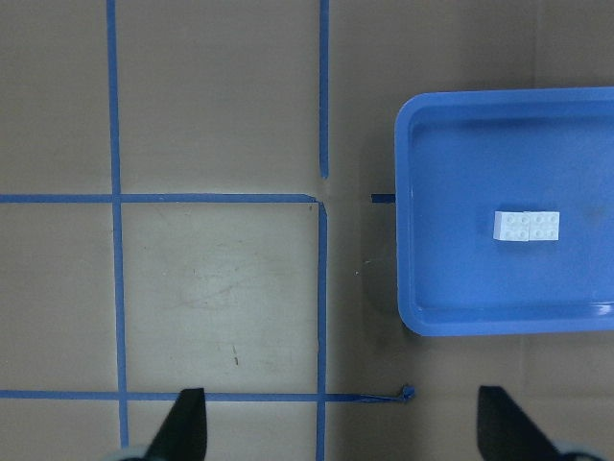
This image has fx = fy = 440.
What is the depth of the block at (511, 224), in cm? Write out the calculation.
Physical size ≈ 3.1 cm
Edges: (511, 212), (511, 240)
Size in the image = 240 - 212 = 28 px
Distance = focal length · physical size / size in the image = 440 · 3.1 / 28 = 48.7 cm
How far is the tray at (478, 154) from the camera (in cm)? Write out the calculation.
Physical size ≈ 26.5 cm
Edges: (504, 90), (507, 332)
Size in the image = √((507 - 504)² + (332 - 90)²) = 242 px
Distance = focal length · physical size / size in the image = 440 · 26.5 / 242 = 48.2 cm
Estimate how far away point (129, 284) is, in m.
0.528
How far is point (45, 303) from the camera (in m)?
0.530
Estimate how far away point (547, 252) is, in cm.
51.9
